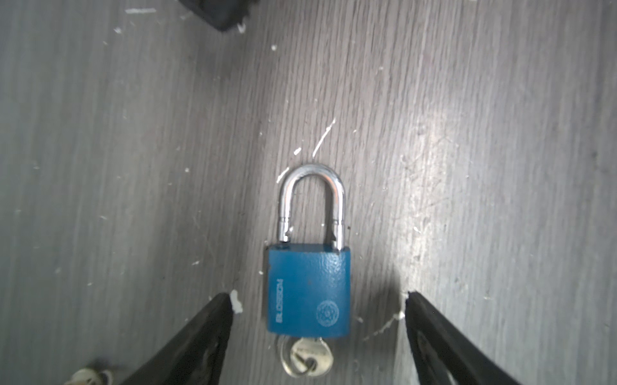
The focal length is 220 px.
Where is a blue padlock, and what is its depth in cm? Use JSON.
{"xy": [309, 287], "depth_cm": 9.4}
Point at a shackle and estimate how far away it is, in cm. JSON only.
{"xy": [313, 169], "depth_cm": 10.6}
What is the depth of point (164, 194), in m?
0.113
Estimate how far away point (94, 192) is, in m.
0.115
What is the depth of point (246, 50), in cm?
11.3
